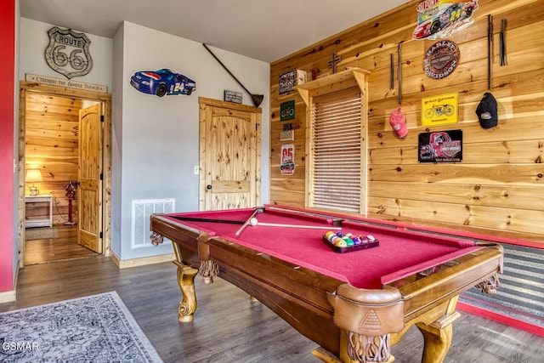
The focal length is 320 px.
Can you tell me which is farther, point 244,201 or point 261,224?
point 244,201

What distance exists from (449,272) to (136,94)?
374cm

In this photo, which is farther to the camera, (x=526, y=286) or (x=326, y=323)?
(x=526, y=286)

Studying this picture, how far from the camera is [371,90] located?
11.3 feet

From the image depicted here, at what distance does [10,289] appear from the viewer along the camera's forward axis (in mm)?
2699

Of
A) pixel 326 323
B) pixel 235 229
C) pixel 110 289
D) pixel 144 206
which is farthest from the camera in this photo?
pixel 144 206

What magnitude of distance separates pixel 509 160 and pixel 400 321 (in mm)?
2203

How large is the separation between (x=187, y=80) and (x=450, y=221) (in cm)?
332

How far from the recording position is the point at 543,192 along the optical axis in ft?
7.48

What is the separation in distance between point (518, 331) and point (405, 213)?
1219 millimetres

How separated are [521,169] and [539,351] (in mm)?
1249

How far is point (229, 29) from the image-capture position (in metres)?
3.84

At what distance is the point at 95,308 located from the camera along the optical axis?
2566 millimetres

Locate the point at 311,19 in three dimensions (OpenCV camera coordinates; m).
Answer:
(0.45, -1.82, 3.56)

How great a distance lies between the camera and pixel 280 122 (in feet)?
15.7

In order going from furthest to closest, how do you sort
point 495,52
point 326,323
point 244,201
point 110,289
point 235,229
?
point 244,201
point 110,289
point 495,52
point 235,229
point 326,323

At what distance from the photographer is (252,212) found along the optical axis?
9.45 feet

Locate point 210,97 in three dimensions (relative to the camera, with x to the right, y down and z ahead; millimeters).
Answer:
(-857, -1171, 4395)

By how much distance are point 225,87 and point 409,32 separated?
2.48 meters

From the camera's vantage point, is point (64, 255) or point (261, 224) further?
point (64, 255)

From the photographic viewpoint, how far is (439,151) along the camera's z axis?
9.34ft

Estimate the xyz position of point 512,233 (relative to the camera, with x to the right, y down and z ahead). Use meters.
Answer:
(1.85, 0.40, 2.42)

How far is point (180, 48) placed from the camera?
4.11 metres
